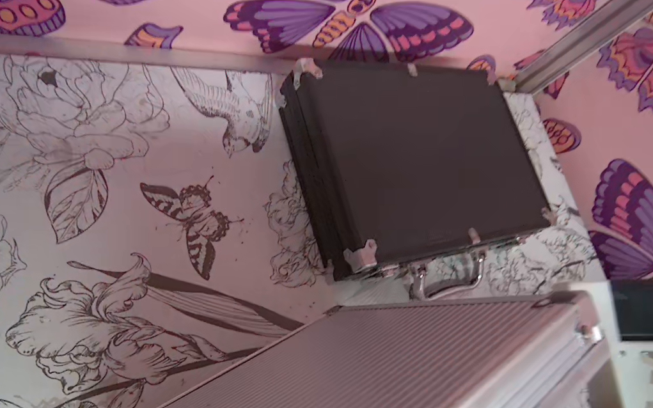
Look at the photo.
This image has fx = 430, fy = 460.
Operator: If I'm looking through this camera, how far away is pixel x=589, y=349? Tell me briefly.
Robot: About 7.5 inches.
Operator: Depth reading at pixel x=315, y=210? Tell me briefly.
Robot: About 16.6 inches from the camera.
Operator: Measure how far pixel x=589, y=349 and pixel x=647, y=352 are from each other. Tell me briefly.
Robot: I get 3.0 inches.
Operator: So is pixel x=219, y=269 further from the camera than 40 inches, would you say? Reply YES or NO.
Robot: NO
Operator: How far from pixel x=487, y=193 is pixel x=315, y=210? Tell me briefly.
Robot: Around 7.8 inches.
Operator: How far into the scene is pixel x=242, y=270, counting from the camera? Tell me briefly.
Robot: Pixel x=242, y=270 sits about 14.9 inches away.
